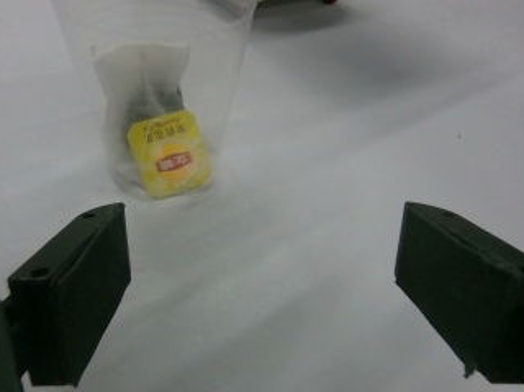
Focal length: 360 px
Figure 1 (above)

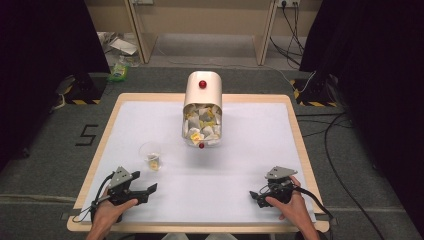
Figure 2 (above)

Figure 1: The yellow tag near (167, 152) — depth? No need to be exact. I'd estimate 0.14 metres.
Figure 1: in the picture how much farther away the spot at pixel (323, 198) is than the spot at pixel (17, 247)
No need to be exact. It's 0.04 metres deeper.
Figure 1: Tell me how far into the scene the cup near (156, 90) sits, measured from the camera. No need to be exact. Its depth is about 0.14 metres.
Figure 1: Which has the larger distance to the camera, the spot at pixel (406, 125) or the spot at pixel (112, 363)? The more distant is the spot at pixel (406, 125).
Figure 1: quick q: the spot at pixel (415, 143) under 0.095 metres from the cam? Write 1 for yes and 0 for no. 0
